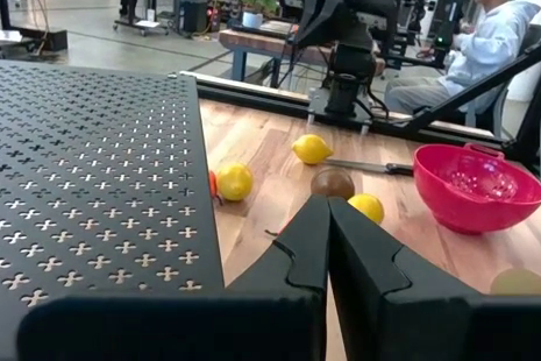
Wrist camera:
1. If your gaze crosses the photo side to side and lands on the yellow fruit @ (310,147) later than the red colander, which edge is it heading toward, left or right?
left
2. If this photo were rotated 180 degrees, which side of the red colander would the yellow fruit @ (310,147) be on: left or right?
right
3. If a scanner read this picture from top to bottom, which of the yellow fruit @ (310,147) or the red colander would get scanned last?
the red colander
